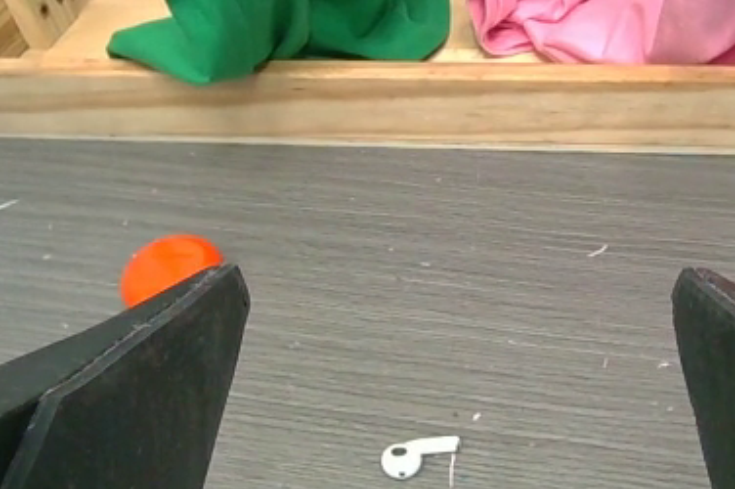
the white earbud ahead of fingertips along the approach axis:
3 cm
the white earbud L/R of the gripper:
Left
